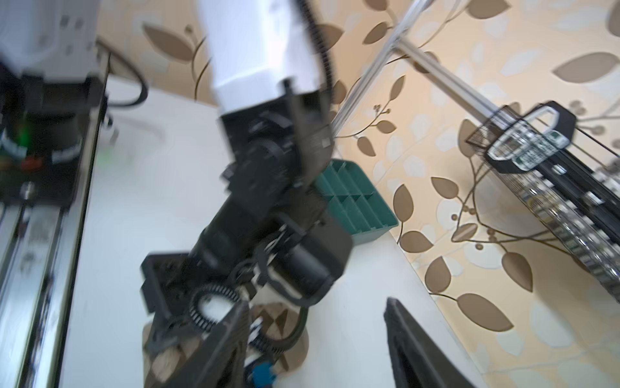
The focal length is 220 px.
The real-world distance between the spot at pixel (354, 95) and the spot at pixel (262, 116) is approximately 33 inches.
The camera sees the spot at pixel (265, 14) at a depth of 5 inches.
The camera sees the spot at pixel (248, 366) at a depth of 7 inches.
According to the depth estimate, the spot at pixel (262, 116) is 5 inches from the camera.
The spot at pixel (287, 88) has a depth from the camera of 5 inches.
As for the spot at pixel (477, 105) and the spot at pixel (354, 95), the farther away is the spot at pixel (354, 95).
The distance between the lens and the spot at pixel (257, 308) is 13 inches.
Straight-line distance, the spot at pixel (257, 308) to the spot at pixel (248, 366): 6 inches.
